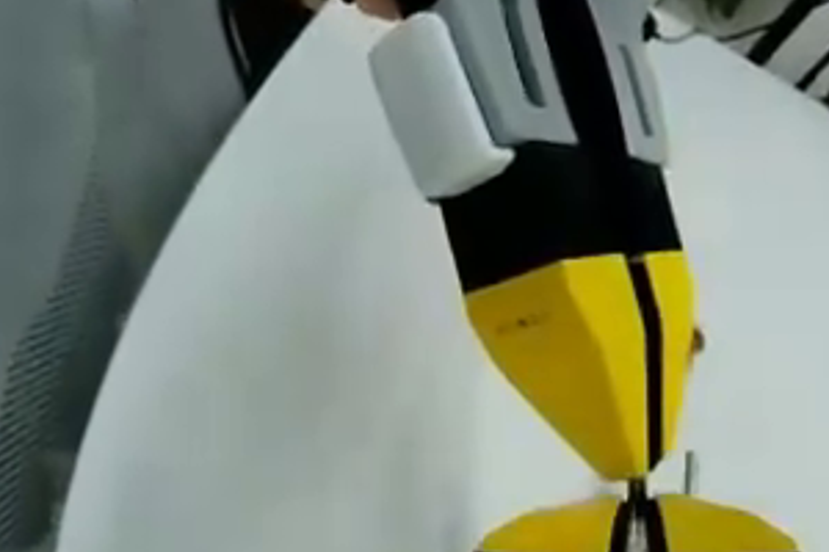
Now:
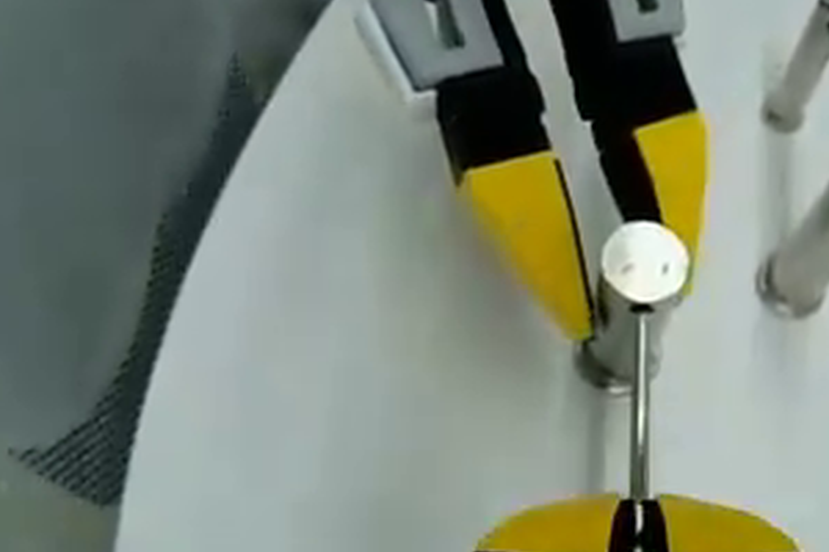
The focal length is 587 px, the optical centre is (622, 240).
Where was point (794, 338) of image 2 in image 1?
out of view
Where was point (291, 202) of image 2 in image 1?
[153, 377]
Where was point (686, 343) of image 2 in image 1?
out of view
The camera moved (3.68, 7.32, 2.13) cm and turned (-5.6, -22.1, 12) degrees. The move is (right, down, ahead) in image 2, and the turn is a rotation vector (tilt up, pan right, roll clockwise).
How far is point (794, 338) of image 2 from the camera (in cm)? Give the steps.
Match in image 1: out of view, so can't triangulate
Estimated depth ≈ 19.1 cm
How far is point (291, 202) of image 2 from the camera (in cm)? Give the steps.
Match in image 1: (153, 377)
Lens distortion: too large to triangulate
Estimated depth ≈ 19.4 cm
